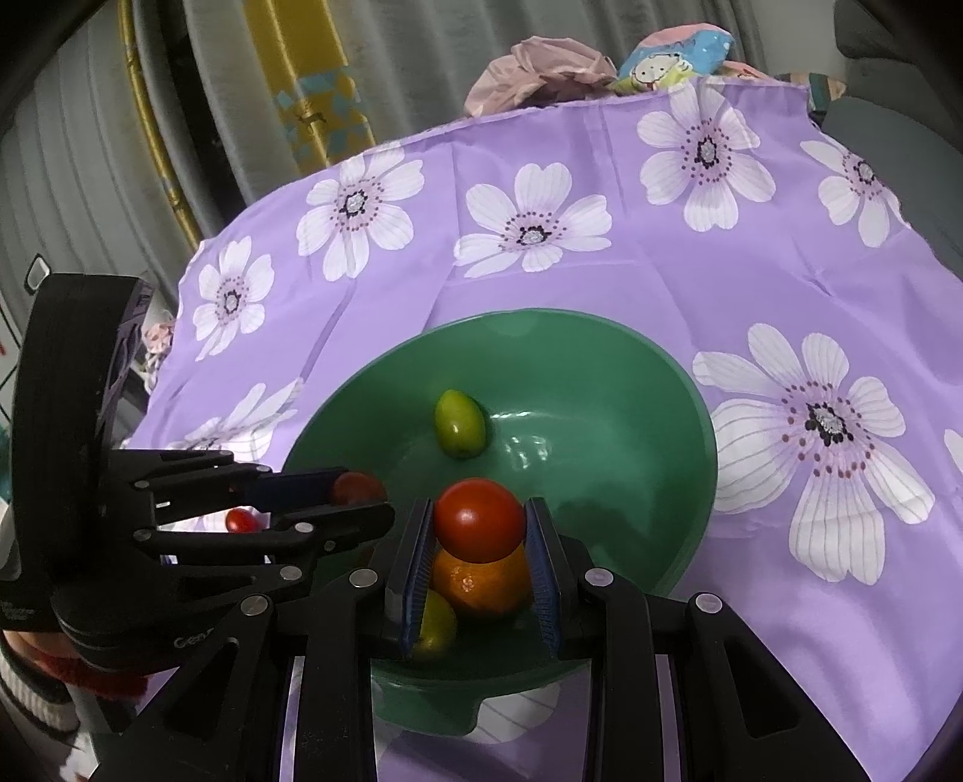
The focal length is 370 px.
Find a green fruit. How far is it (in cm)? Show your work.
Pixel: (459, 419)
Endpoints: (456, 390), (463, 458)
Span in the image = √((463 − 456)² + (458 − 390)²) = 68 px
True span ≈ 4.5 cm
Depth = focal length × true span / span in the image = 370 × 4.5 / 68 = 24.5 cm
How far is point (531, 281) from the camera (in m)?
0.407
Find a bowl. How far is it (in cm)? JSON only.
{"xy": [600, 427], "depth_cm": 21.6}
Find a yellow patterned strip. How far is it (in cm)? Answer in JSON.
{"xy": [195, 234], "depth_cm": 85.7}
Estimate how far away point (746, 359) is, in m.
0.250
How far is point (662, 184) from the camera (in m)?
0.434
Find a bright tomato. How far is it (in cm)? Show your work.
Pixel: (479, 520)
Endpoints: (434, 520), (525, 520)
Span in the image = 525 − 434 = 91 px
True span ≈ 2.8 cm
Depth = focal length × true span / span in the image = 370 × 2.8 / 91 = 11.4 cm
